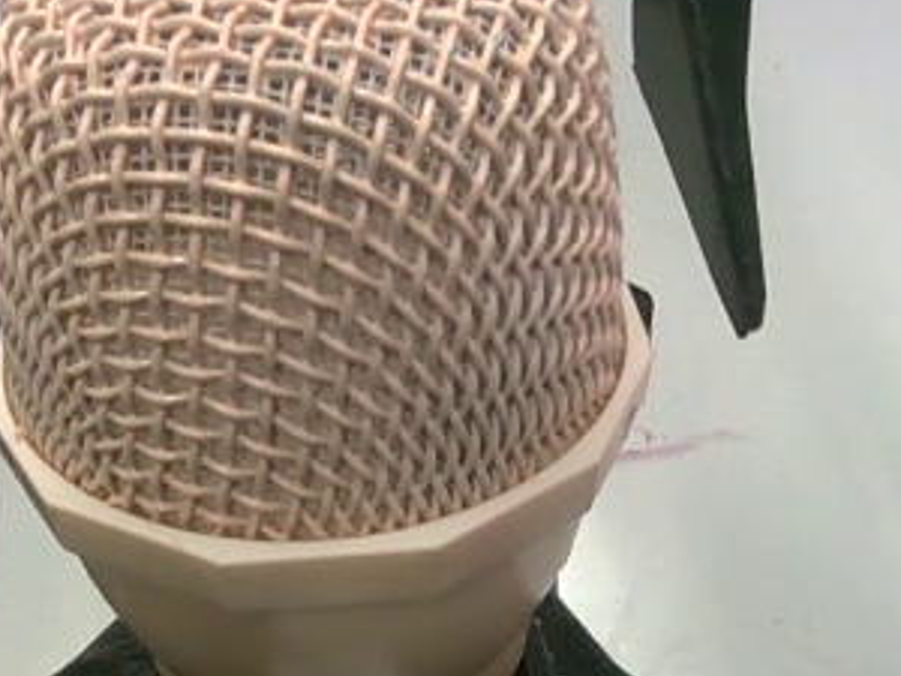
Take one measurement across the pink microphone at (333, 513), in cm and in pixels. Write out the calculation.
Real size ≈ 3.6 cm
Endpoints: (43, 513), (584, 513)
Size in the image = 584 − 43 = 541 px
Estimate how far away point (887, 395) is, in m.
0.562
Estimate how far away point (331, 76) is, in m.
0.062
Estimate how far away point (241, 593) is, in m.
0.075
